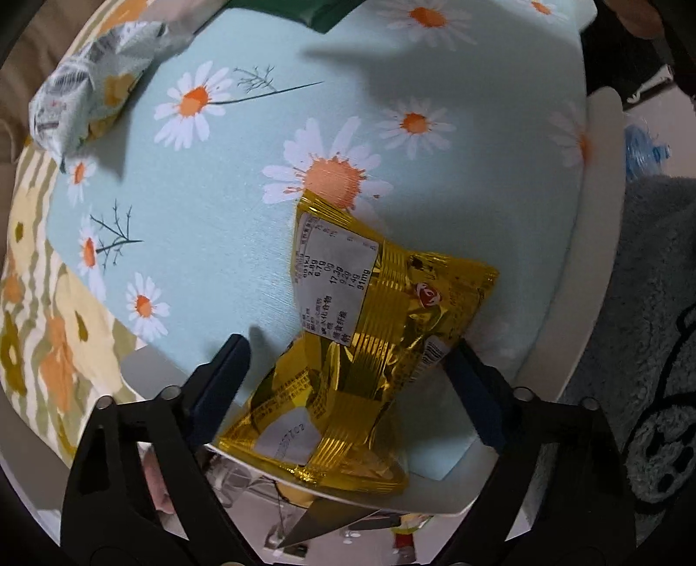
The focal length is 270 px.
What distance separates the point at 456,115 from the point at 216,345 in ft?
0.536

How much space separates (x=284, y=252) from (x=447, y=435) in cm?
12.6

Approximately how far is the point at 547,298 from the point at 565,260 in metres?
0.024

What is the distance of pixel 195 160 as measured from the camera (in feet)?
0.379

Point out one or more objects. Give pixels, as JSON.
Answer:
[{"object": "gold snack bag", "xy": [370, 331]}, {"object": "grey label", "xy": [334, 279]}]

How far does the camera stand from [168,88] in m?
0.113

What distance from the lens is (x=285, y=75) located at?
0.363 feet

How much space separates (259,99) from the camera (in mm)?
112

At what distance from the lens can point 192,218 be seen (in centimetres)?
11.7

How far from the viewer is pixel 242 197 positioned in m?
0.115

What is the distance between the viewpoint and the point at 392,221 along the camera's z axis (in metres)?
0.112

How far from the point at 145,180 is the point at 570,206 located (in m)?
0.240

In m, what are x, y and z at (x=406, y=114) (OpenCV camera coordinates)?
(0.027, -0.071, 0.109)

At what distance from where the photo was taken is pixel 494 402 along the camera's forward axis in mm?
65

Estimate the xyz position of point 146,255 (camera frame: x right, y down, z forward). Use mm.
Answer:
(-113, -6, 119)
